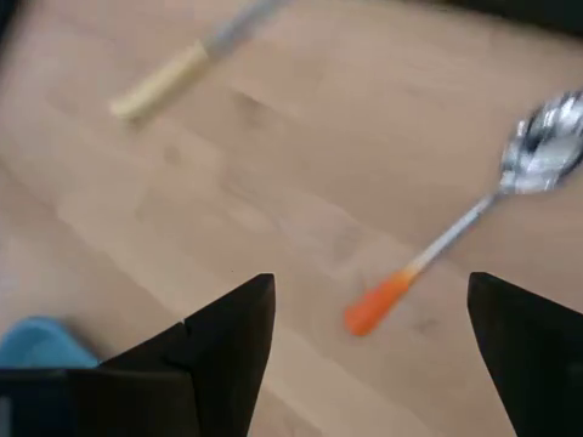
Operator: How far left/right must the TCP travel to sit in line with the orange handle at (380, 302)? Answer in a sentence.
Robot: The sideways correction needed to align the end effector with the orange handle at (380, 302) is 0.022 metres right.
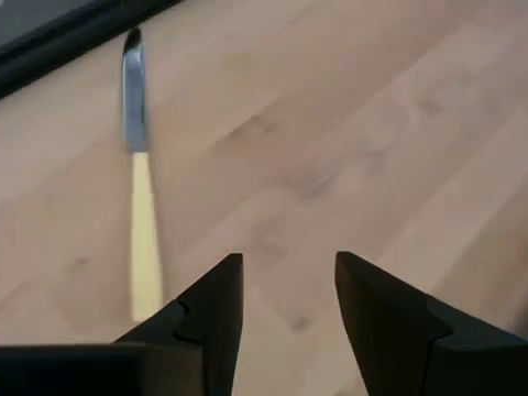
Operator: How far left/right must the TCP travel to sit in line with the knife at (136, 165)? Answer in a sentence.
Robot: The sideways correction needed to align the end effector with the knife at (136, 165) is 0.092 metres left.
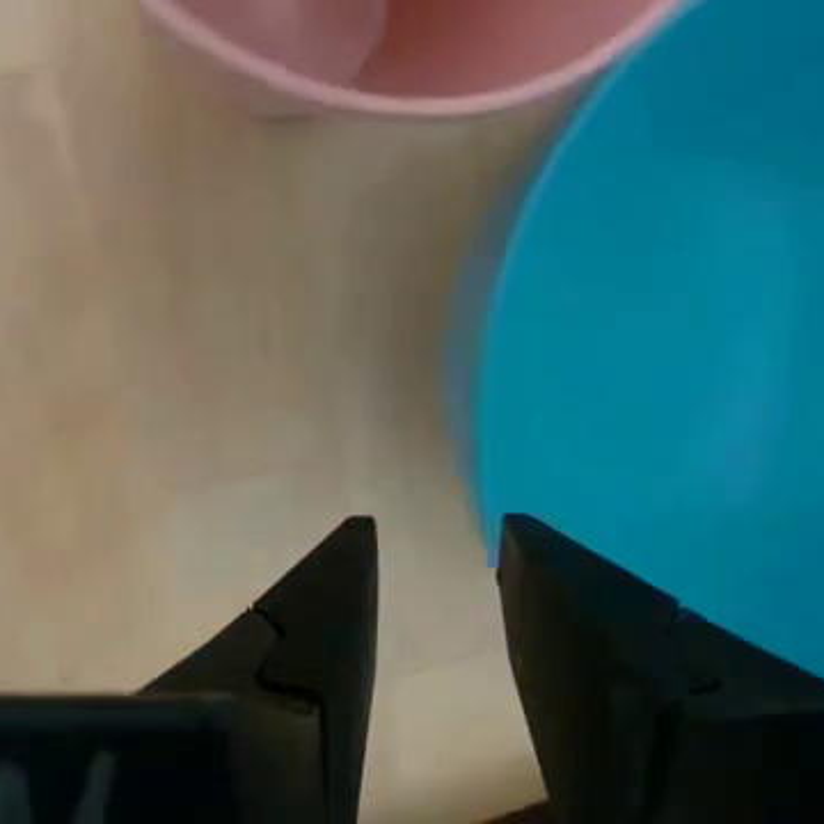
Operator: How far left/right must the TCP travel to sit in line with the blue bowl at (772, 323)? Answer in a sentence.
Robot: The sideways correction needed to align the end effector with the blue bowl at (772, 323) is 0.098 metres right.
